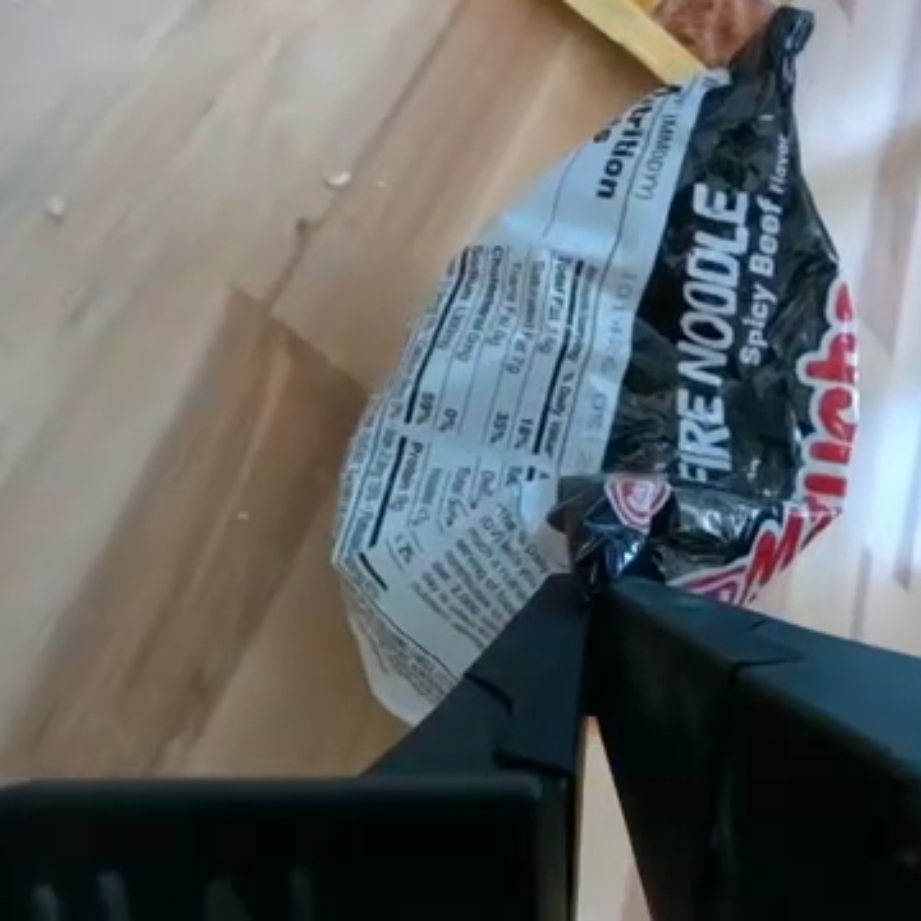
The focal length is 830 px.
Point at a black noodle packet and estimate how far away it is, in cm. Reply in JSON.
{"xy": [607, 436], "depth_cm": 12.8}
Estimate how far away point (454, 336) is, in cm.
14.3
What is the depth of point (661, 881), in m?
0.07
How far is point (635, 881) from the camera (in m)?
0.23
